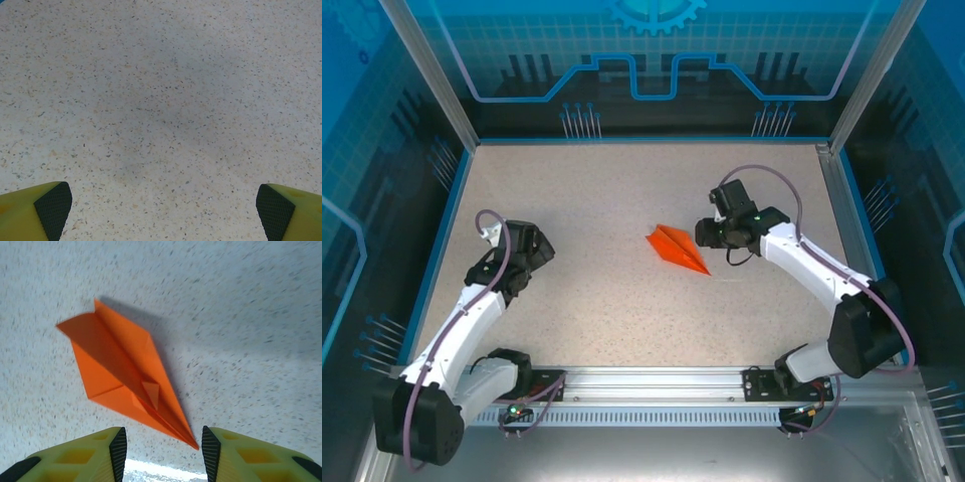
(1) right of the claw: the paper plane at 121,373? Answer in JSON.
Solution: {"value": false}
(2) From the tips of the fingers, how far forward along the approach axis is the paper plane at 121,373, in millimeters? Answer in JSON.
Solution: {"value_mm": 107}
